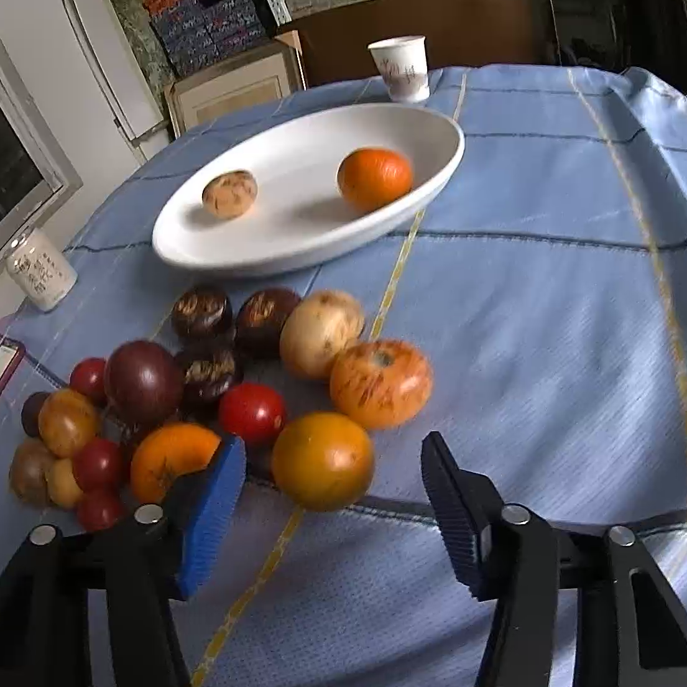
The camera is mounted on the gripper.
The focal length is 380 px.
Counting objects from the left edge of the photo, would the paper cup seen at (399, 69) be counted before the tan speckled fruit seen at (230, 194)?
No.
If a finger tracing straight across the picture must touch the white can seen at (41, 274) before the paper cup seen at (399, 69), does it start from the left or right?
Left.
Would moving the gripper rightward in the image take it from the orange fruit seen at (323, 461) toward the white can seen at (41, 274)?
No.
